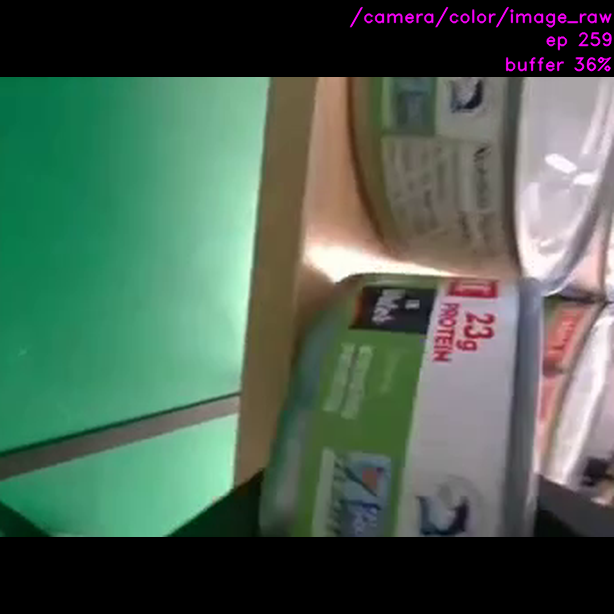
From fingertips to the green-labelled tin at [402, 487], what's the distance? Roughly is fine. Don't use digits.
three centimetres
